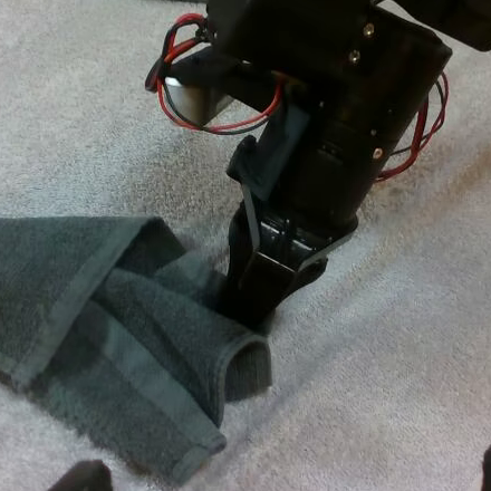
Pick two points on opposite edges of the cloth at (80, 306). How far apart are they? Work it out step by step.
Real size ≈ 10.3 cm
Opposite edges: (28, 395), (133, 219)
Size in pixels = √((133 − 28)² + (395 − 219)²) = 205 px
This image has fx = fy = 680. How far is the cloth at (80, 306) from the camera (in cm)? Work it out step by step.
Depth = focal length × real size ÷ size in pixels = 680 × 10.3 ÷ 205 = 34.2 cm
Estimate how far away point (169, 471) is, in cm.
32.6
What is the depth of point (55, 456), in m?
0.326
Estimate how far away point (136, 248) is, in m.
0.364
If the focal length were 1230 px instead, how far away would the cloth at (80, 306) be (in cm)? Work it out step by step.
Depth = focal length × real size ÷ size in pixels = 1230 × 10.3 ÷ 205 = 61.8 cm
